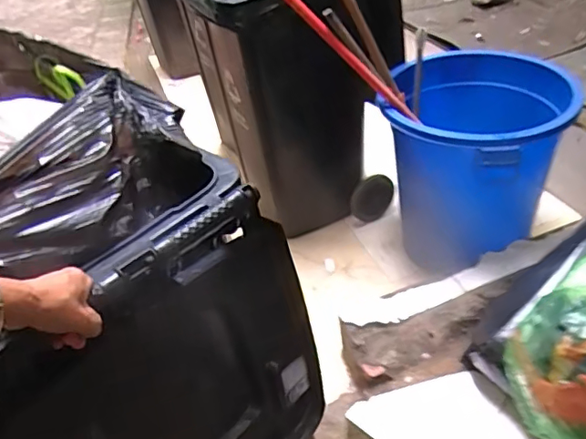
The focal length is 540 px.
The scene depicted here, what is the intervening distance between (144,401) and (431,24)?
2.317 meters

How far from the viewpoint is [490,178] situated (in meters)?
1.342

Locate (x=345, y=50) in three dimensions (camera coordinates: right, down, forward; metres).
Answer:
(0.130, -0.415, 1.314)

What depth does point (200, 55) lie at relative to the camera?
2.116 metres

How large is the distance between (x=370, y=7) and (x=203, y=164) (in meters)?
1.007

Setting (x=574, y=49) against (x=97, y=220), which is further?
(x=574, y=49)

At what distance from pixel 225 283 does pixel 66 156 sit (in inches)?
9.82

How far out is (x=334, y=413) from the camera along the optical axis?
1.357 meters

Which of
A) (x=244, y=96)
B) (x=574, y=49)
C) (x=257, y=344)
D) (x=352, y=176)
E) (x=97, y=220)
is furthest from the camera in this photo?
(x=574, y=49)

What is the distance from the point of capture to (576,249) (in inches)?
47.43

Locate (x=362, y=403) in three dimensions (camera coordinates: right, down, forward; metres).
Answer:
(0.164, 0.436, 1.260)

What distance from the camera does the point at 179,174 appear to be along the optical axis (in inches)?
30.99

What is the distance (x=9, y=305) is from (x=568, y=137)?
5.528 feet

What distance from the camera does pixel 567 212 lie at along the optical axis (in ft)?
5.610

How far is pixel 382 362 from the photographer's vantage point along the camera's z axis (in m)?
1.338

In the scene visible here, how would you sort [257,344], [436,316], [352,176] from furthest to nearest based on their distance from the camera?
1. [352,176]
2. [436,316]
3. [257,344]

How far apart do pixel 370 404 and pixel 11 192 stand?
36.86 inches

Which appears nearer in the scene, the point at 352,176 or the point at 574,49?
the point at 352,176

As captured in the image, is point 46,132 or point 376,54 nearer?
point 46,132

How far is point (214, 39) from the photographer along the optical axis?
4.761ft

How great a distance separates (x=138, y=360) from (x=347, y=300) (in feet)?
3.449

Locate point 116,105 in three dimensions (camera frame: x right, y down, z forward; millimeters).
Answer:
(-240, -156, 752)

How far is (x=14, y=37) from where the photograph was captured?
2.974ft
